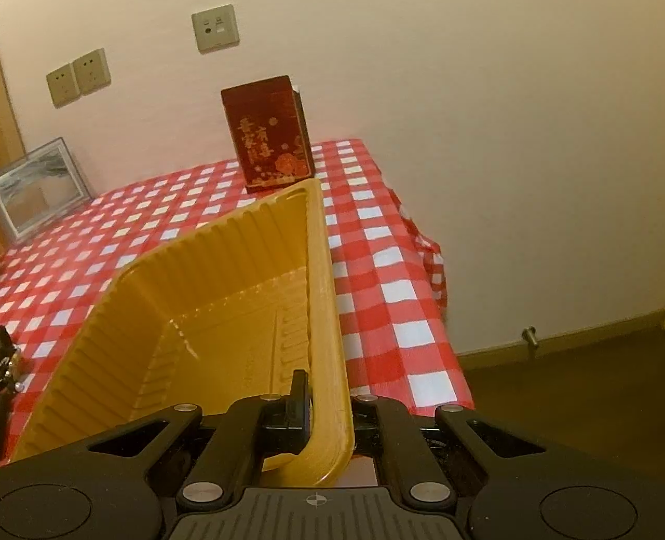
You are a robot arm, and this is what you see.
What's the camera's distance to the yellow tray at <224, 313> (cm)? Answer: 30.5
Using depth, how far is the point at <301, 337> from the point at <595, 319> (cm)? Answer: 123.6
Which object, the point at <234, 217> or the point at <509, 327>, has more distance to the camera? Answer: point at <509, 327>
Along the viewing direction, how far away is the point at <84, 179> (cm)? Answer: 76.5
How far does the point at <575, 142> lie from the point of view of this shot (cm)? Answer: 76.7
What's the z-distance of the point at <301, 337> from the camera (cm)? Answer: 24.0
Using depth, how far is the point at <105, 323> from the yellow tray at <224, 313> (cm)? Answer: 9.7
Need the closer of the point at <595, 319> and the point at <105, 323> to the camera. Answer: point at <105, 323>
